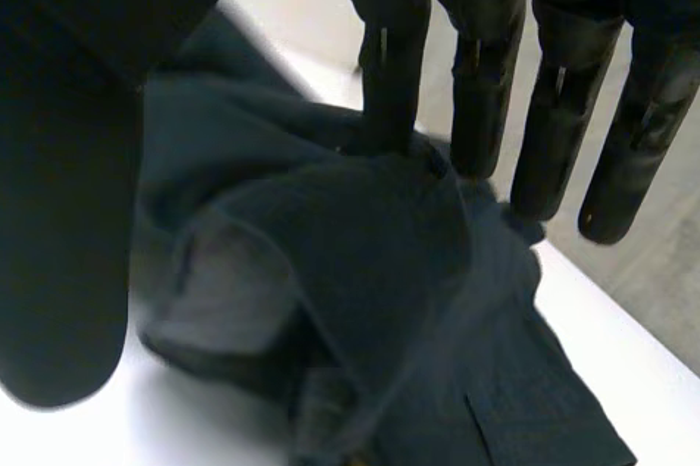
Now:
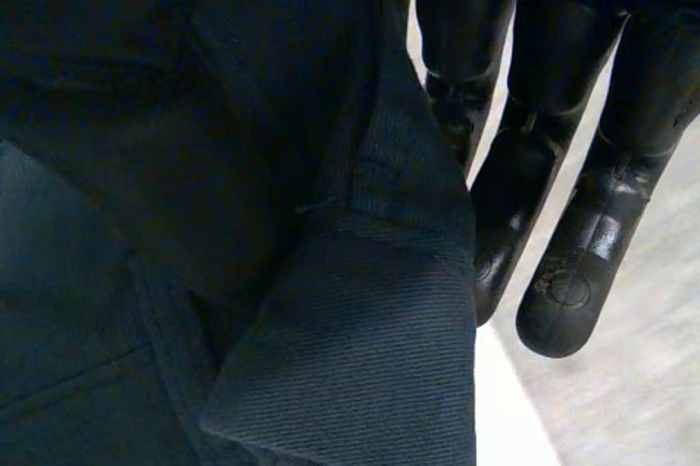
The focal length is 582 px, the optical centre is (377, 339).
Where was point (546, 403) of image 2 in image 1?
out of view
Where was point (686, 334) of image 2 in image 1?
out of view
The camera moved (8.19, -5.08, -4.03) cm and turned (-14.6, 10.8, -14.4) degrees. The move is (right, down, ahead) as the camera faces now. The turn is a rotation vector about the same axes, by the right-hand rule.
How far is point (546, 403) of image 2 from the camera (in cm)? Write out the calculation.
In image 1: out of view, so can't triangulate
Estimated depth ≈ 70.9 cm
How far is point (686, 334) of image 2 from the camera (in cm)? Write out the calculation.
In image 1: out of view, so can't triangulate
Estimated depth ≈ 61.5 cm
